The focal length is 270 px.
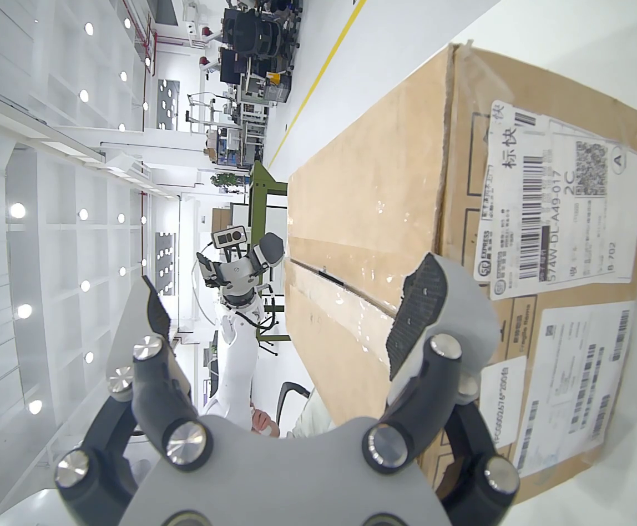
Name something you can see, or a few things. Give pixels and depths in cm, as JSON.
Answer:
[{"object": "box", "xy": [367, 203], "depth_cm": 15.7}]

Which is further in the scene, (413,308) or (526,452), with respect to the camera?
(526,452)

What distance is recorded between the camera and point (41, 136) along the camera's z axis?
10.735 ft

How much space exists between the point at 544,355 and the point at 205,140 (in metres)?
6.081

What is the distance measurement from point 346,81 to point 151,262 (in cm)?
629.4

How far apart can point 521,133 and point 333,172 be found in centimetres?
11.9

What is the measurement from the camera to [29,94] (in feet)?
9.909

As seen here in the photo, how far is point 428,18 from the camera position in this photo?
1192mm

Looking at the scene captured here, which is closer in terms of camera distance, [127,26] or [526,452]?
[526,452]

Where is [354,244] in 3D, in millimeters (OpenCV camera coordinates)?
(22, -12, 175)

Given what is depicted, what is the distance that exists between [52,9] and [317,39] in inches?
161.34

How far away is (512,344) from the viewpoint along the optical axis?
12.9cm

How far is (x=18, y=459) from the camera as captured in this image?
10.221 ft

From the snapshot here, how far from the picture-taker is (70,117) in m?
3.863

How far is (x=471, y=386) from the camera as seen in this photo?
80 mm

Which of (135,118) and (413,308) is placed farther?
(135,118)

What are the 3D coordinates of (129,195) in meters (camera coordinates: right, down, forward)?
(-4.648, -1.657, 5.991)

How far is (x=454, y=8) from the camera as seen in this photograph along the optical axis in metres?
1.046
